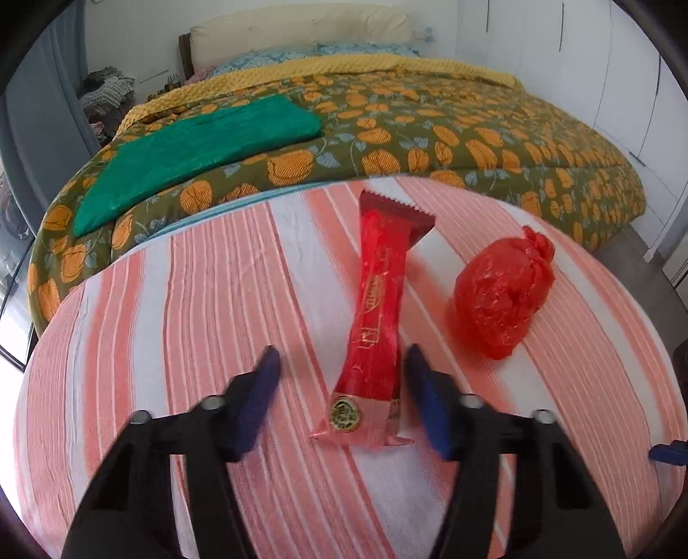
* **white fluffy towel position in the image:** not visible
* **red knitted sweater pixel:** not found
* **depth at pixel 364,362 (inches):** 3.7
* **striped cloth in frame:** yes
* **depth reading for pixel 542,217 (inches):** 11.6
